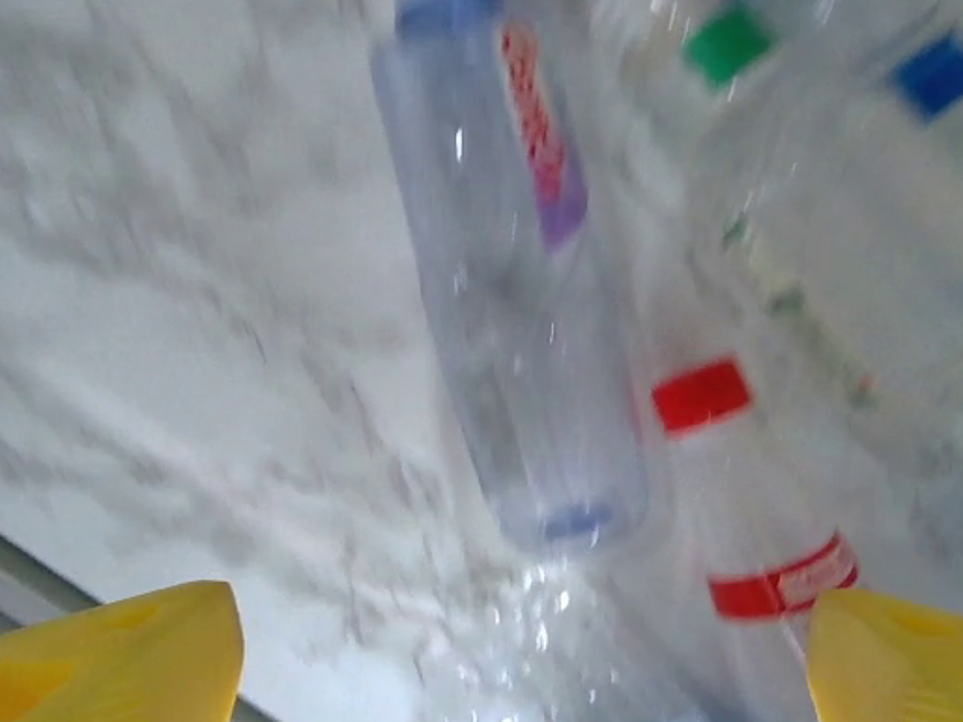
If the camera were centred on the red cap at column 711, row 391 and should pan to centre the bottle at column 518, row 298, which pan direction would be an error, right or left? Answer in JSON. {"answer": "right"}
If you rotated the image a half turn, which side of the bottle at column 518, row 298 would the red cap at column 711, row 391 be on, left or right? Answer in JSON. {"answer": "left"}
